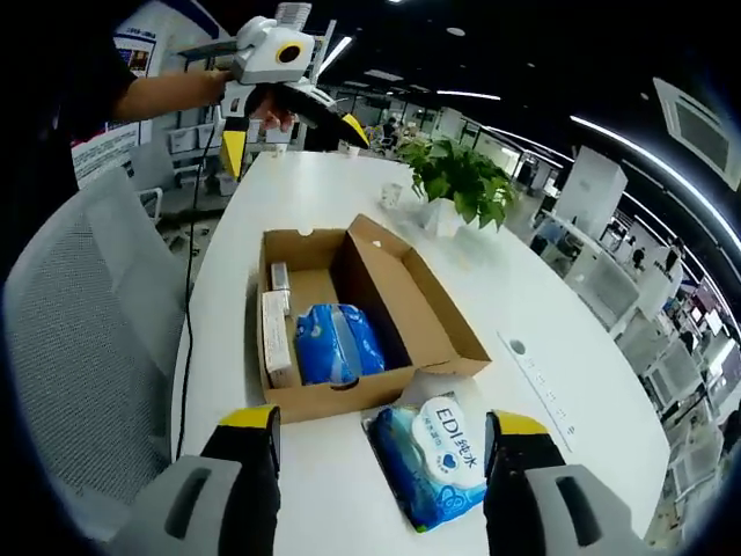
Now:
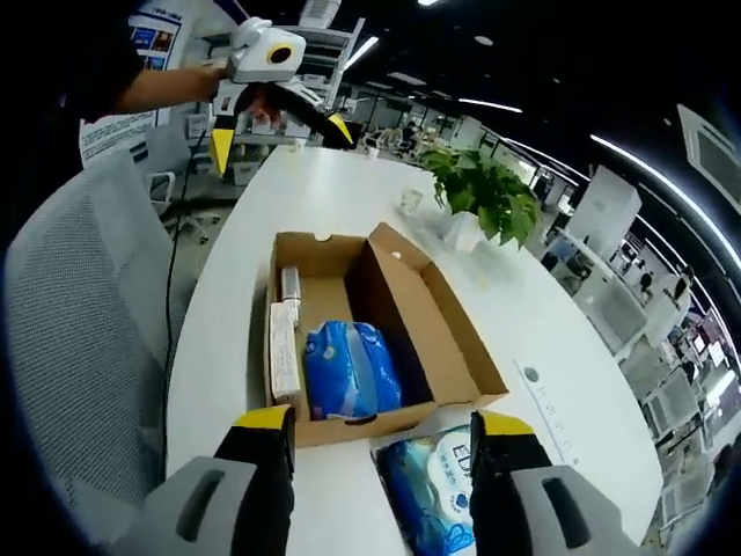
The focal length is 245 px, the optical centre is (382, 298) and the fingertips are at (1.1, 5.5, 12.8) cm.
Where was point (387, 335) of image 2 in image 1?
[369, 314]
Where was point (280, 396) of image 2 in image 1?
[274, 371]
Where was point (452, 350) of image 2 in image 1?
[433, 324]
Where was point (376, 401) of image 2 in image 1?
[361, 370]
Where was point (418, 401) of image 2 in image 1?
[398, 365]
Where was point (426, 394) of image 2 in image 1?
[406, 360]
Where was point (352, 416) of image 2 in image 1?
[338, 383]
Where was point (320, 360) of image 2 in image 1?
[308, 339]
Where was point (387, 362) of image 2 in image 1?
[370, 336]
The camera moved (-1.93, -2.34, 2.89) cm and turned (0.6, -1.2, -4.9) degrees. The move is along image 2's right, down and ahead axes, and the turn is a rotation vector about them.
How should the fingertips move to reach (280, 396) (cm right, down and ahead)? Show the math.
Same point in image 1: (274, 371)
Lens distortion: too large to triangulate
Depth ≈ 20.1 cm
Right of the camera ≈ -9.4 cm
Down from the camera ≈ 9.1 cm
From the fingertips = (right, down, depth) - fingertips = (-9.4, 9.1, 20.1) - (1.1, 5.5, 12.8) = (-10.5, 3.6, 7.3) cm
Between the fingers? no
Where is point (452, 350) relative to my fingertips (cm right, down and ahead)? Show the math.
Same point in image 1: (433, 324)
Lens distortion: too large to triangulate
Depth ≈ 36.3 cm
Right of the camera ≈ 10.8 cm
Down from the camera ≈ 8.0 cm
From the fingertips = (right, down, depth) - fingertips = (10.8, 8.0, 36.3) - (1.1, 5.5, 12.8) = (9.7, 2.5, 23.5) cm
Between the fingers? no
